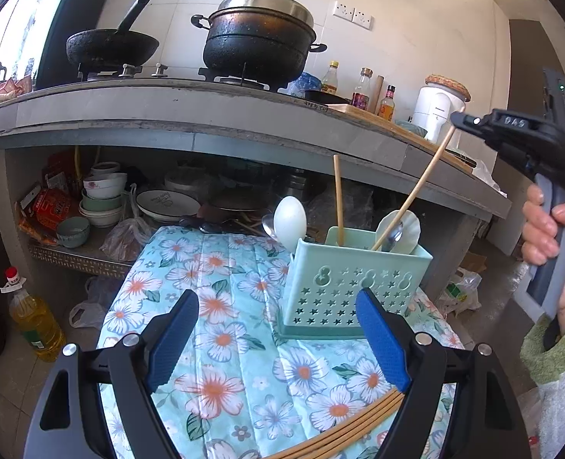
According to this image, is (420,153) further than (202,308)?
Yes

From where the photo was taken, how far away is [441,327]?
1.184ft

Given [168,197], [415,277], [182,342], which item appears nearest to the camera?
[182,342]

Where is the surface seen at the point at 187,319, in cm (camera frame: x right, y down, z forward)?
(-4.2, 4.0, 9.4)

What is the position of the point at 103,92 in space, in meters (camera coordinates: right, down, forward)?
(-0.286, -0.222, 0.249)

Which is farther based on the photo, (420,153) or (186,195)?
(186,195)

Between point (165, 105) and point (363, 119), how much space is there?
320 millimetres

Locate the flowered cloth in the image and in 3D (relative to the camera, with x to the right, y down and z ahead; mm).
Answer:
(215, 279), at (-104, 77, 354)

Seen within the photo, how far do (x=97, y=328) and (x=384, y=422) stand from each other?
2.951ft

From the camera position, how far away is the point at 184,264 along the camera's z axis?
0.364 metres

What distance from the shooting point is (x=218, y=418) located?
16.9 centimetres

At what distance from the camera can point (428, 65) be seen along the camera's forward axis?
31.57 inches

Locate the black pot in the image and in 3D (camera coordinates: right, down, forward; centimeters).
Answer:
[258,43], at (-5.1, -40.7, 40.1)

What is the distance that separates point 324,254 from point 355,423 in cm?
19.8

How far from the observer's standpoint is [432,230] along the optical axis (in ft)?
2.335

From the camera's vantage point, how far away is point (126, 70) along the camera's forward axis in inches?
12.70

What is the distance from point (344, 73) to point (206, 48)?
0.599m

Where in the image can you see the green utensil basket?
[354,290]

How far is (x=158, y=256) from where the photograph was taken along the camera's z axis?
1.198 feet

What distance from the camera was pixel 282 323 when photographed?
0.297 meters
